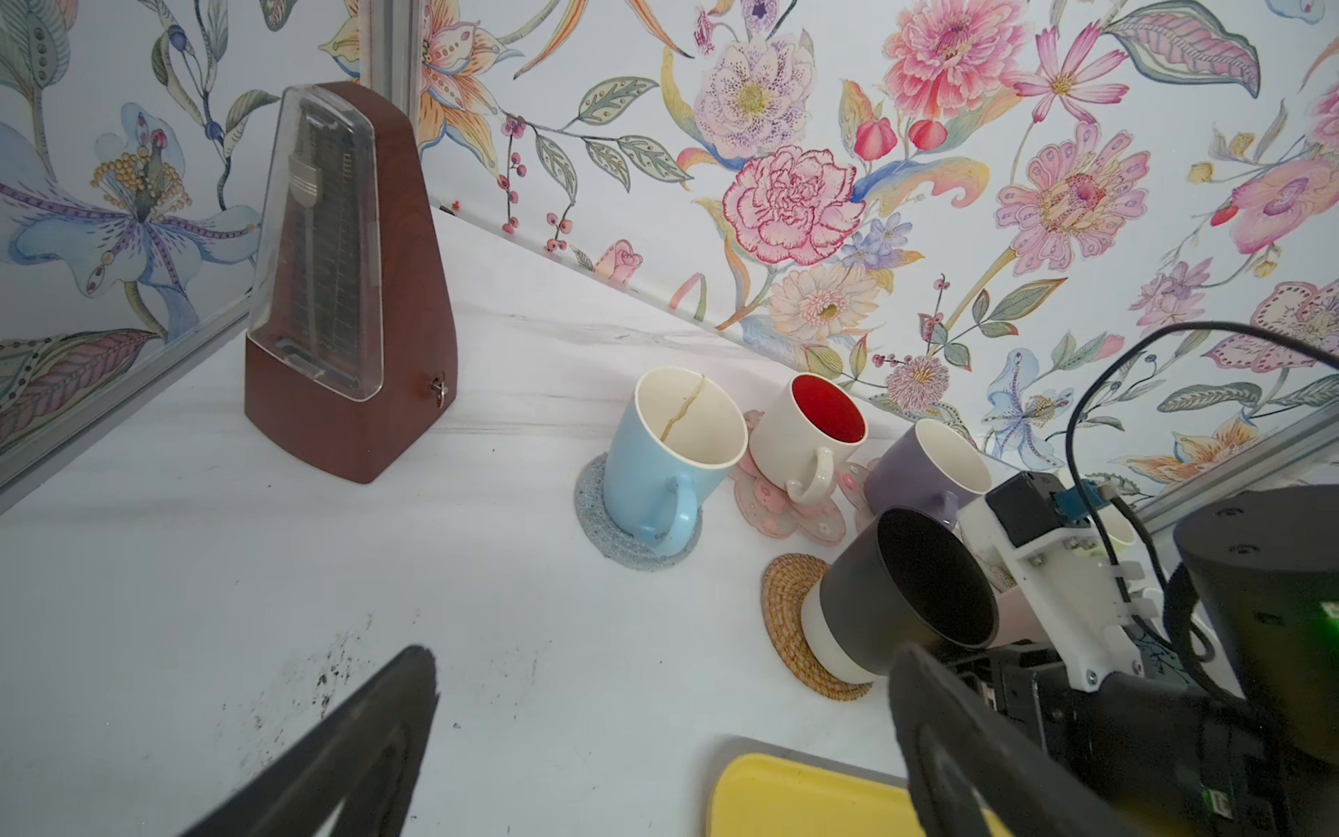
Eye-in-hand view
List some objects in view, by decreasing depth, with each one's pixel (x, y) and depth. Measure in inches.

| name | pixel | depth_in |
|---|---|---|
| pink flower coaster | [851, 478] | 20.5 |
| pink flower coaster | [766, 506] | 17.4 |
| white mug | [813, 426] | 16.1 |
| woven coaster | [786, 582] | 15.3 |
| light blue mug | [679, 435] | 14.6 |
| black and white mug | [906, 577] | 13.7 |
| blue coaster | [616, 545] | 13.6 |
| brown metronome | [351, 349] | 10.3 |

